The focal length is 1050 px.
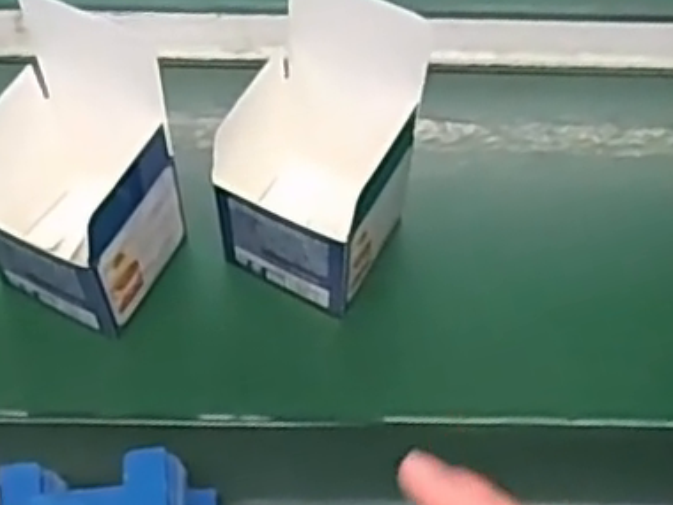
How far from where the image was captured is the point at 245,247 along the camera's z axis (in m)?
0.60

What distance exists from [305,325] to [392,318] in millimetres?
52

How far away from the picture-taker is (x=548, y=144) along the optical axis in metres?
0.67

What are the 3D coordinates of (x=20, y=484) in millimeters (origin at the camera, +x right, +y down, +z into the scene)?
(-149, 108, 503)

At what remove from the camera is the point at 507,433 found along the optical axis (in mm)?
595

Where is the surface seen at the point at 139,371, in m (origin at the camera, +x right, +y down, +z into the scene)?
(-0.113, 0.067, 0.606)

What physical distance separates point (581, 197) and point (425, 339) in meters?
0.14

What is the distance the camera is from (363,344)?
62.9cm

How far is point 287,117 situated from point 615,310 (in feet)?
0.76

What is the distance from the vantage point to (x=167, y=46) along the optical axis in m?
0.70

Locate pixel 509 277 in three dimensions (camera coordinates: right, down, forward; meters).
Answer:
(0.105, 0.014, 0.645)

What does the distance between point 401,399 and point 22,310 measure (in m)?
0.23

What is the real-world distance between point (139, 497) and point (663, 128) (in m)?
0.40

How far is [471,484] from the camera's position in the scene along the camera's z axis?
286 mm

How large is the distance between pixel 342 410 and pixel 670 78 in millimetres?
308

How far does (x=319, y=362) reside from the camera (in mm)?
626

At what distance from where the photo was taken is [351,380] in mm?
622

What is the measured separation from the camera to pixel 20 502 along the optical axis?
19.68 inches
